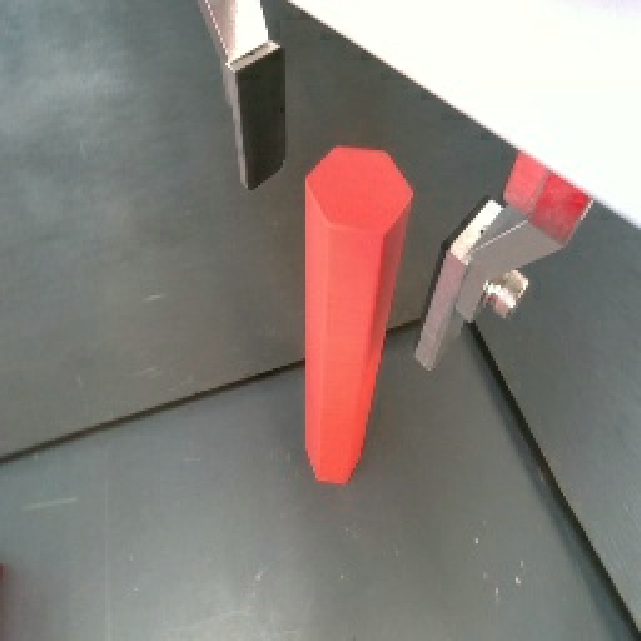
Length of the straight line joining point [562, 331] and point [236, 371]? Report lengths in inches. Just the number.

7.9

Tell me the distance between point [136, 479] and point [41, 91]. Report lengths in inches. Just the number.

6.6

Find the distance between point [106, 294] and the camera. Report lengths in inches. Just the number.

8.9

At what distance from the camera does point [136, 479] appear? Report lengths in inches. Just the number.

9.0

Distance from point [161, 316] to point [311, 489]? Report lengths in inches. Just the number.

4.7

